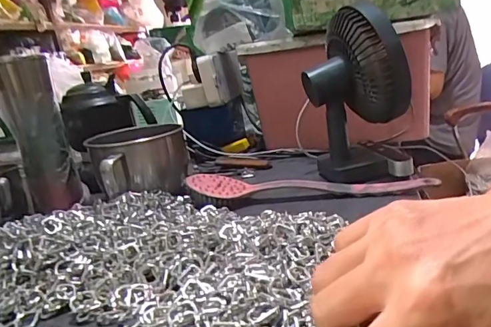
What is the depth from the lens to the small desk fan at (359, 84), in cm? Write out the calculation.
Opposite edges: (343, 6), (374, 180)
Real span across the line of sight ≈ 25.0 cm
Apparent span = √((374 − 343)² + (180 − 6)²) = 177 px
Focal length ≈ 430 px
Depth = focal length × real span / apparent span = 430 × 25.0 / 177 = 60.7 cm
